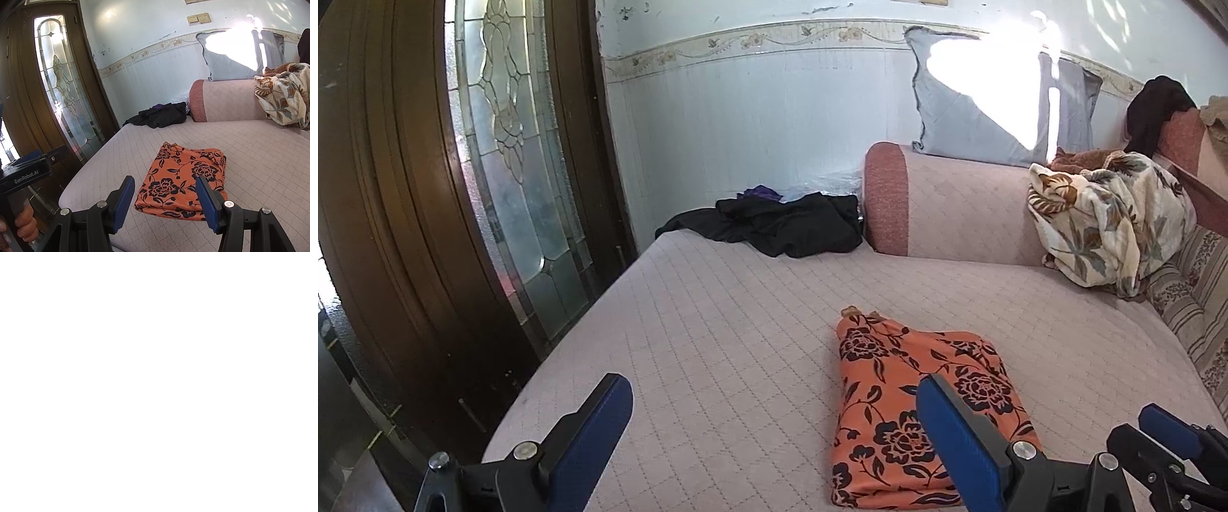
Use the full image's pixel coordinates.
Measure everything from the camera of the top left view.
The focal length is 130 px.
Input: the depth at the quilted pink cushion at column 259, row 163?
A: 22.5 centimetres
B: 32.4 centimetres
C: 15.7 centimetres
D: 46.5 centimetres
Output: B
Input: Is the camera more than 15 centimetres away from pixel column 217, row 204?
A: Yes
B: No
Output: B
Input: Let me know whether pixel column 257, row 111 is farther from the camera than 29 centimetres.
A: No
B: Yes
Output: B
